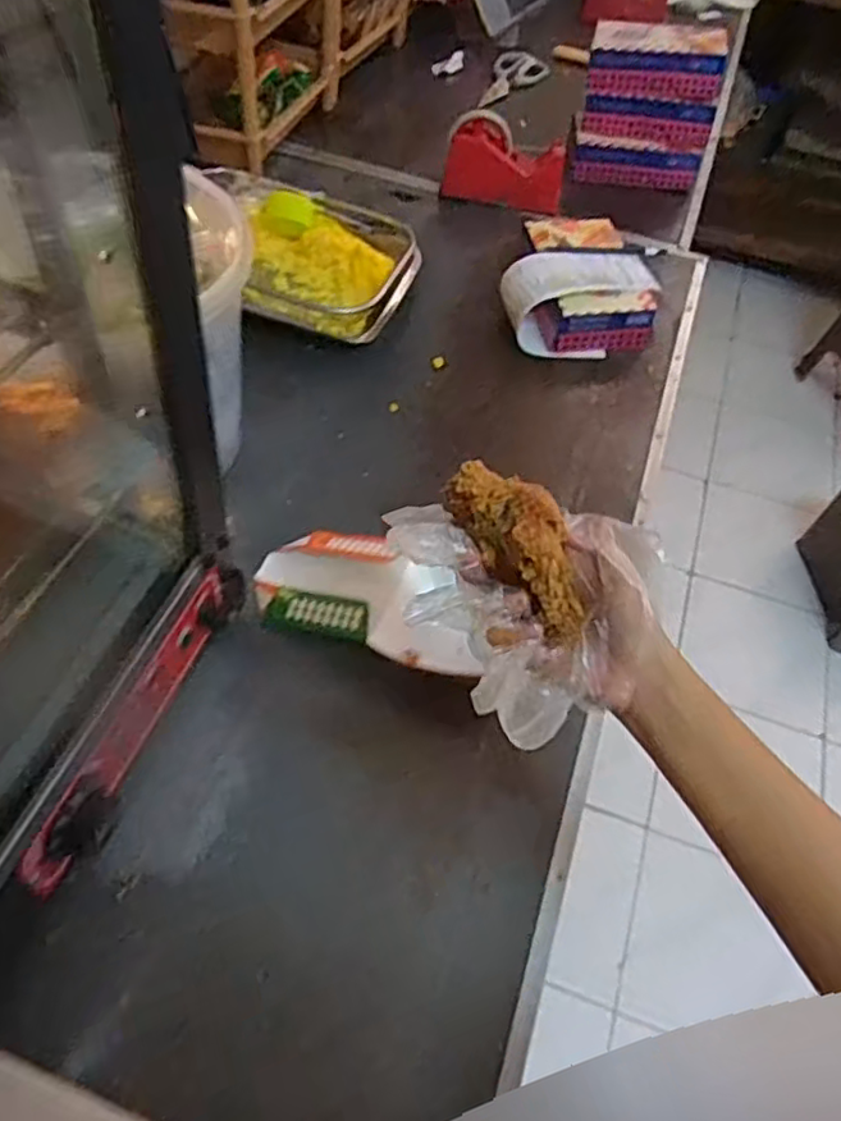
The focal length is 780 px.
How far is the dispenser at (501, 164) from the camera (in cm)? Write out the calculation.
Edge pixels: (447, 150), (565, 171)
Real size ≈ 16.2 cm
Size in the image = √((565 − 447)² + (171 − 150)²) = 120 px
Distance from the camera = focal length × real size / size in the image = 780 × 16.2 / 120 = 105.3 cm
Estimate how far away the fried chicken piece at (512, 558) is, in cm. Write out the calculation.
Edge pixels: (469, 460), (582, 637)
Real size ≈ 11.3 cm
Size in the image = √((582 − 469)² + (637 − 460)²) = 210 px
Distance from the camera = focal length × real size / size in the image = 780 × 11.3 / 210 = 42.0 cm
